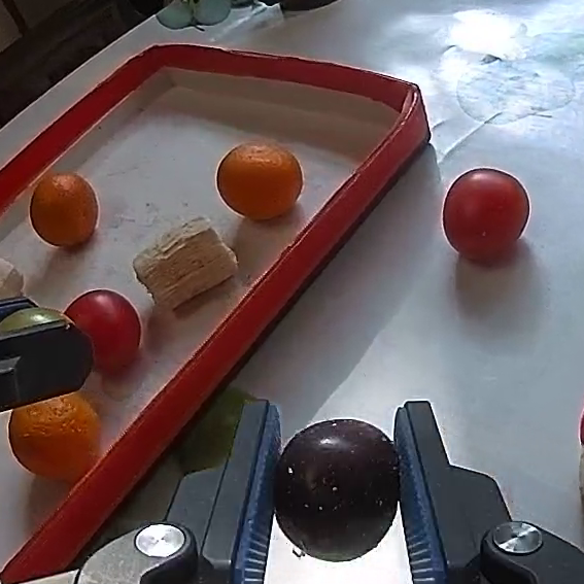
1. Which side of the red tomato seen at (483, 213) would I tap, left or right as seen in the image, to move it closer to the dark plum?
right
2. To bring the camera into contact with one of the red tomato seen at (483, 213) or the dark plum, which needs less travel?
the dark plum
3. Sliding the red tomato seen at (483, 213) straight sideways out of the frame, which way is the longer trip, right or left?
left
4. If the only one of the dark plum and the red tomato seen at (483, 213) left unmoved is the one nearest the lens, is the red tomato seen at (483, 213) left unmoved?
no
